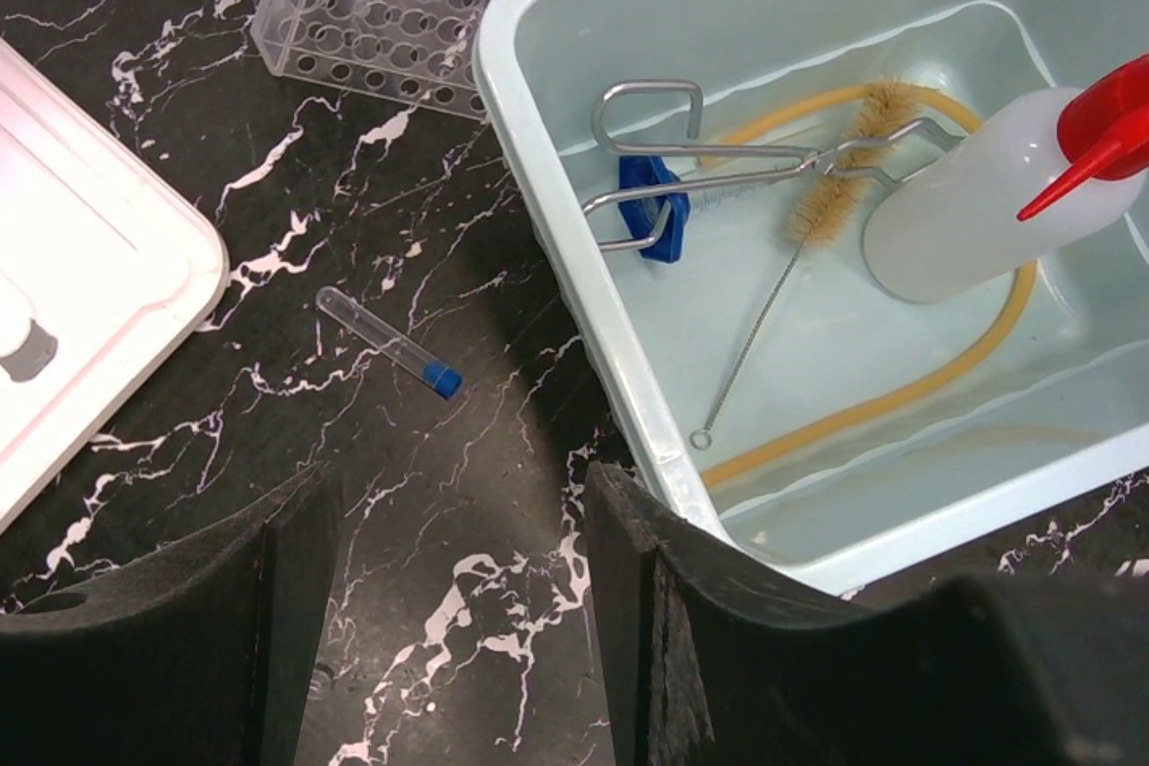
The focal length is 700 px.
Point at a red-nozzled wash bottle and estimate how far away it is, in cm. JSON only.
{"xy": [1086, 162], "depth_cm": 21.9}
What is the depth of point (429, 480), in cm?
34.2
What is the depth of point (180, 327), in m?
0.34
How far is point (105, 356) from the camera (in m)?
0.34
